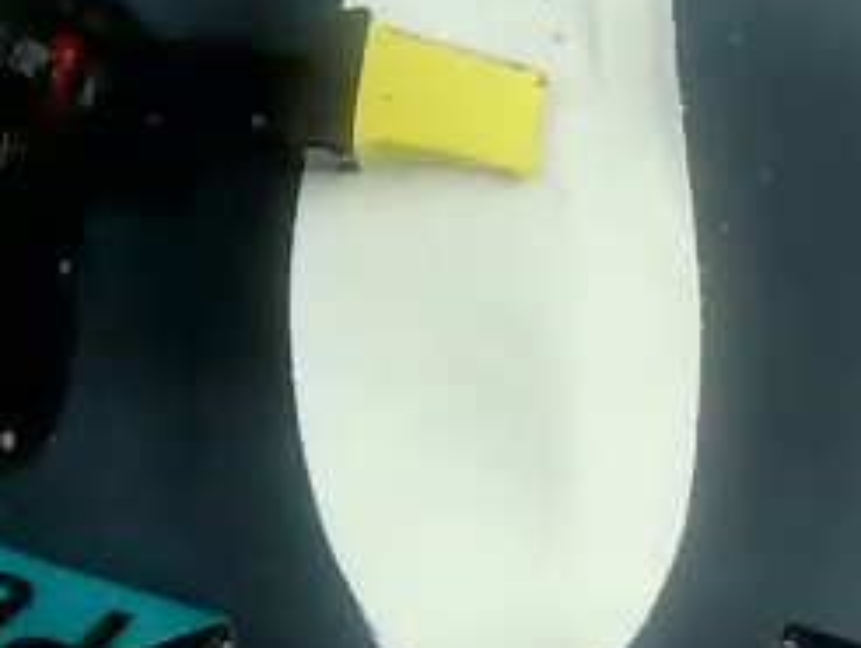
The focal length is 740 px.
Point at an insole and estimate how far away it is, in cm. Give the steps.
Location: (495, 218)
Opposite edges: (299, 201), (691, 201)
Apparent size = 691 - 299 = 392 px
Physical size: about 7.9 cm
Distance = focal length * physical size / apparent size = 740 * 7.9 / 392 = 14.9 cm
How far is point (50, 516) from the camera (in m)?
0.358
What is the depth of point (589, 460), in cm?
14.8
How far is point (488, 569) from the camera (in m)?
0.149
